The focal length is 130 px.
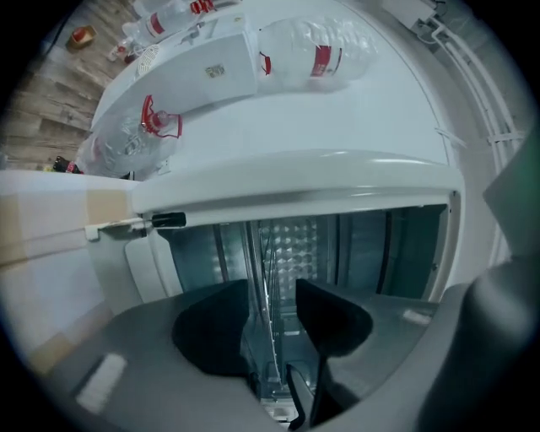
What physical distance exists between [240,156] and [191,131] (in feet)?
0.94

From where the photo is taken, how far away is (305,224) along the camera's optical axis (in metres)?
0.30

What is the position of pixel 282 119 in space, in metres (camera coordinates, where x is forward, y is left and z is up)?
(0.429, -0.043, 0.386)

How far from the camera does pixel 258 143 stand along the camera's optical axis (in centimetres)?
44.2

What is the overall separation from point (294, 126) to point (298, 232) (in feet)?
1.34

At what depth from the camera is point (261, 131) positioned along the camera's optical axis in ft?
1.44

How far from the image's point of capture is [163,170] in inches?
18.56

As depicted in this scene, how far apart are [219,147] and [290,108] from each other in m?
0.33

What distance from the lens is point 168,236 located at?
0.222 feet

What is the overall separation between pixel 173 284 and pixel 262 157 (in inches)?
3.74

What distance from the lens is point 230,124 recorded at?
1.444ft

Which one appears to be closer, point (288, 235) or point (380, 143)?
point (288, 235)

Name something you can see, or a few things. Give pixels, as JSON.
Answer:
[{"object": "wire rack", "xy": [268, 278]}]

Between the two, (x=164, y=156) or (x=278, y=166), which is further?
(x=164, y=156)

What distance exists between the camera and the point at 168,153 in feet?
1.49

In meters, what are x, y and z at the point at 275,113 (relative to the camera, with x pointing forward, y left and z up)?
(0.427, -0.017, 0.416)

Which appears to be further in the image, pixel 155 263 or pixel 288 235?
pixel 288 235

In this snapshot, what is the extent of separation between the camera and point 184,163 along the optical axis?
1.524 ft
